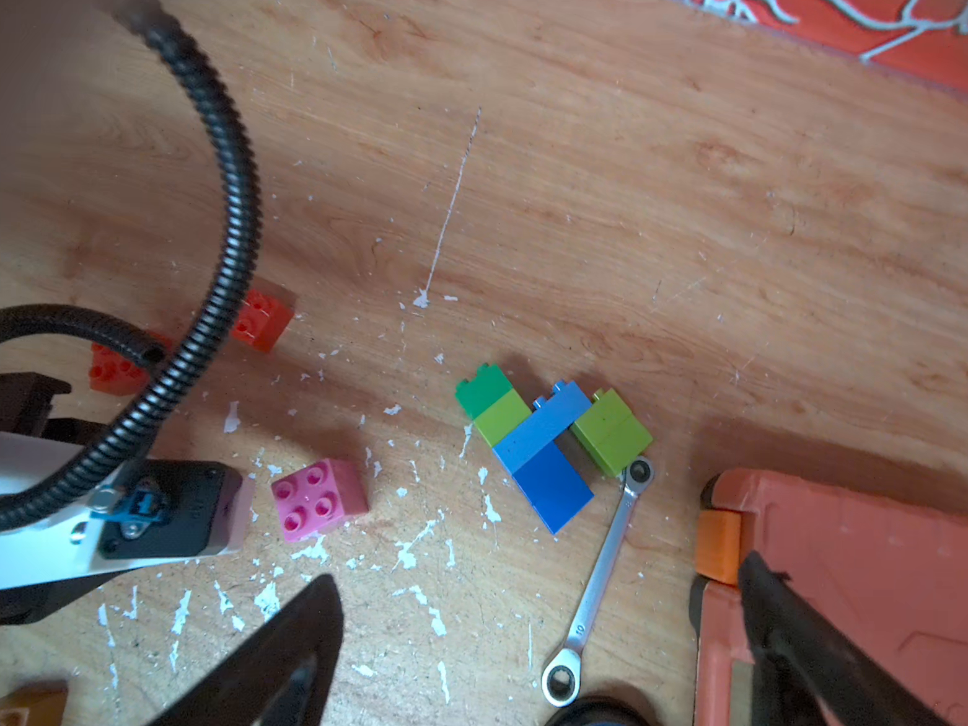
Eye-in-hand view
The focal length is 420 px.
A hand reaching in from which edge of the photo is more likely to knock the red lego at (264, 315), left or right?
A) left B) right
A

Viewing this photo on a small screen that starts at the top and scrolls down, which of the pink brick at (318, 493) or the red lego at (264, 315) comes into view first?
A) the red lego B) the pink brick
A

